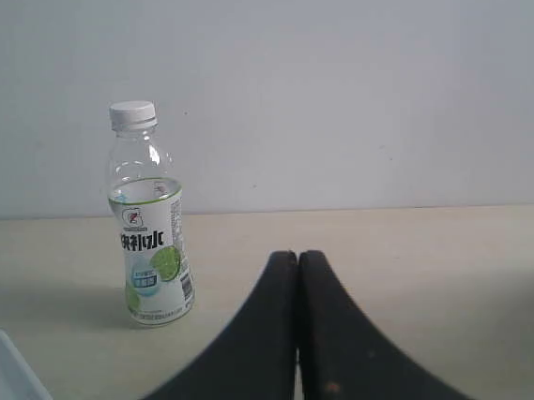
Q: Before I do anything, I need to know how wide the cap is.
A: 3.9 centimetres
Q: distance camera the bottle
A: 42.9 centimetres
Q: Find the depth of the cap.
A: 40.9 centimetres
